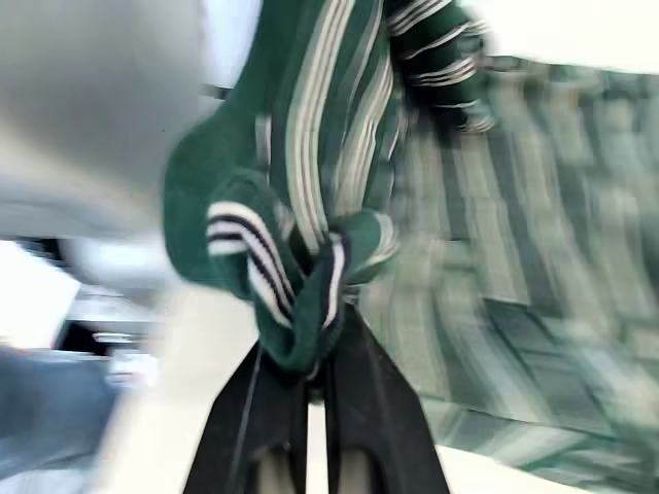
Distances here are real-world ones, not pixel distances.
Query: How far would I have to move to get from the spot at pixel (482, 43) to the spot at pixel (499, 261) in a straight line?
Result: Around 117 millimetres.
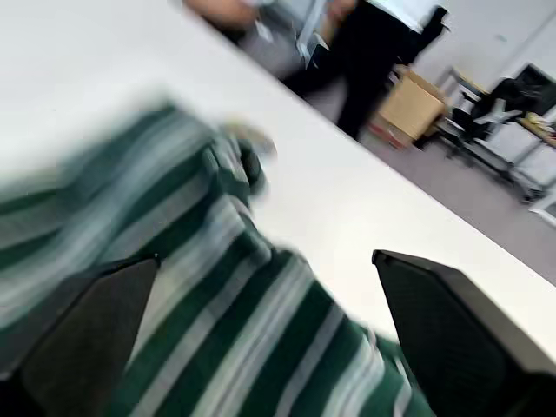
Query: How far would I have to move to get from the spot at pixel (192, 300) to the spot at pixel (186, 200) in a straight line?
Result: Around 52 millimetres.
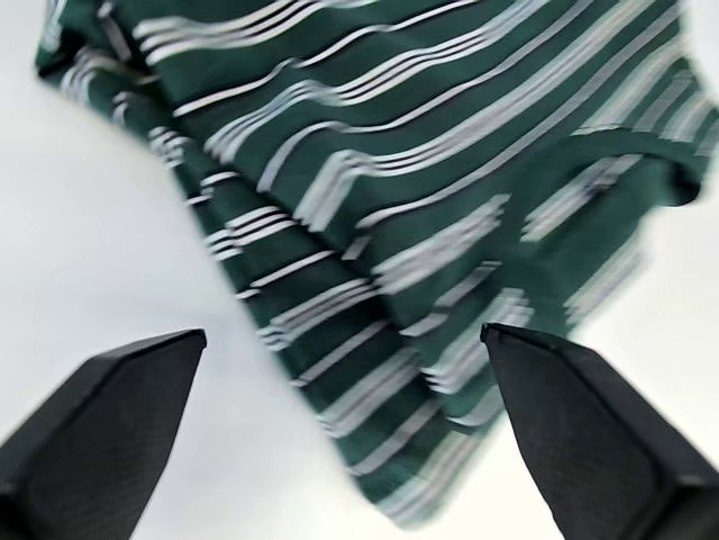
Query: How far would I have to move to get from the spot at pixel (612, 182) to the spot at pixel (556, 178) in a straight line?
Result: Around 32 millimetres.
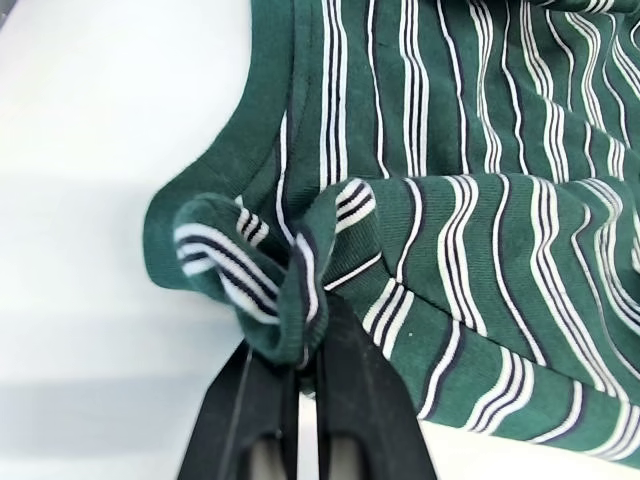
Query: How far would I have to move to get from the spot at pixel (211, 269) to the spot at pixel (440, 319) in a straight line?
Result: Around 84 millimetres.
